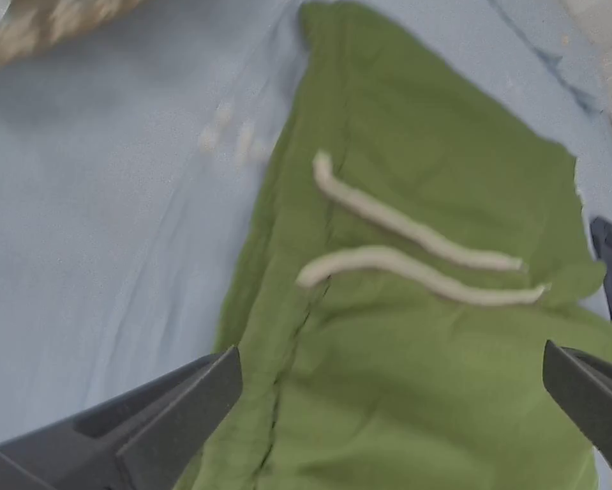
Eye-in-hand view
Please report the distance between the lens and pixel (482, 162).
25.3 cm
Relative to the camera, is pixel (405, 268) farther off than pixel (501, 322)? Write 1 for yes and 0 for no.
0
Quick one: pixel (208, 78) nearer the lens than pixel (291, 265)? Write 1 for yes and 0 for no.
0
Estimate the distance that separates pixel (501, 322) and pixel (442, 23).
34.5 cm
